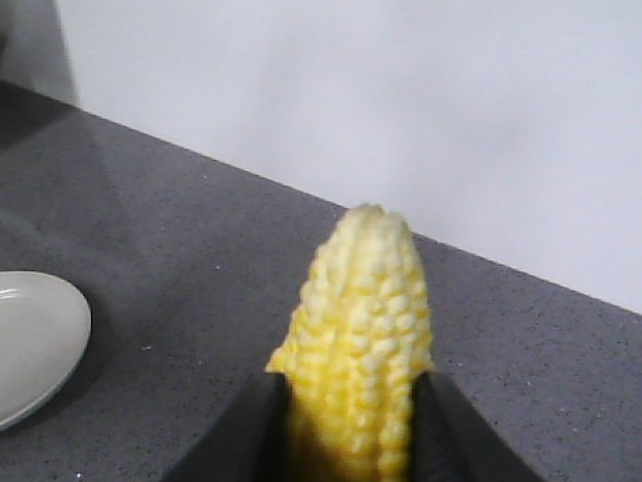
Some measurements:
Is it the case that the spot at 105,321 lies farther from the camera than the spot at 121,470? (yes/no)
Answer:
Yes
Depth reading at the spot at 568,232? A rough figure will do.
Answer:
About 64 centimetres
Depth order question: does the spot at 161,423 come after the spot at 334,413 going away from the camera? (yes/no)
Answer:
Yes
